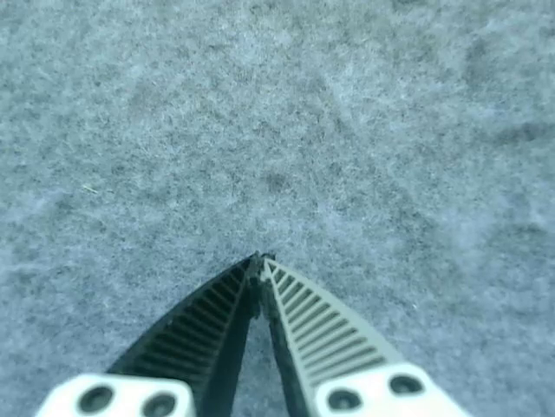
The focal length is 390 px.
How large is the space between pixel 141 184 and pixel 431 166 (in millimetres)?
103

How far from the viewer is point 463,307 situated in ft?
0.434

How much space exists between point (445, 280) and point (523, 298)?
0.087 feet

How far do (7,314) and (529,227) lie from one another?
0.184m

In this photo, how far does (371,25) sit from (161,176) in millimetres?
94

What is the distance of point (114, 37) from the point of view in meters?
0.147

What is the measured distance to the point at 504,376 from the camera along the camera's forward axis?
0.425 ft

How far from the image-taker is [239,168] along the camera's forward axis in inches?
5.50

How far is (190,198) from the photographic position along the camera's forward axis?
0.457 ft

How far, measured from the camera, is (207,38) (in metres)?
0.145

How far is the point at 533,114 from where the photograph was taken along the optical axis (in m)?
0.139

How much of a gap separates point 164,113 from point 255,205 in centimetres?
4.8

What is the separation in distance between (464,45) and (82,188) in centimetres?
14.7

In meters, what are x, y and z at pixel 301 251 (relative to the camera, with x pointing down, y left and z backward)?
(0.015, -0.008, -0.136)

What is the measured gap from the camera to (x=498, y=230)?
13.5 centimetres

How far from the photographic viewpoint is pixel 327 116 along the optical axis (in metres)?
0.141

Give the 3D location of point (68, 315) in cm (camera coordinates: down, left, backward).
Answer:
(3.7, 7.2, -13.6)

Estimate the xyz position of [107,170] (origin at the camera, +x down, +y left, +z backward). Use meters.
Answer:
(-0.013, 0.061, -0.141)
